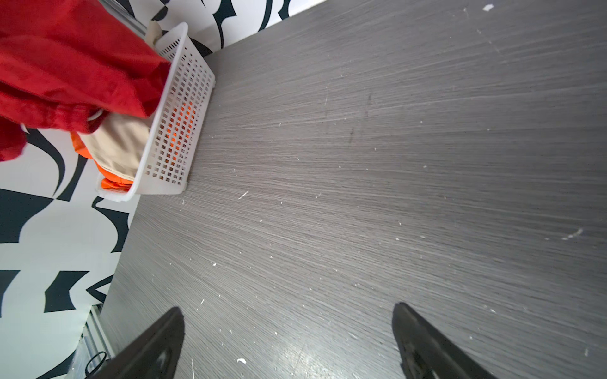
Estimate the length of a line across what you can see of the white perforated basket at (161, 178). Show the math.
Real span ~ 30.3 cm
Edge pixels: (137, 193), (198, 51)
Span in pixels = sqrt((198 - 137)**2 + (193 - 51)**2) = 155 px
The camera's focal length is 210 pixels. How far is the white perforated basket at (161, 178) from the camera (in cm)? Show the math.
Depth = focal length * real span / span in pixels = 210 * 30.3 / 155 = 41.1 cm
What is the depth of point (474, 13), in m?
0.219
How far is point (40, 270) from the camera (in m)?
0.518
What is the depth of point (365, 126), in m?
0.257
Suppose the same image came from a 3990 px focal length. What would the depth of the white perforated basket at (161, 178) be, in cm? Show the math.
Depth = focal length * real span / span in pixels = 3990 * 30.3 / 155 = 780.0 cm
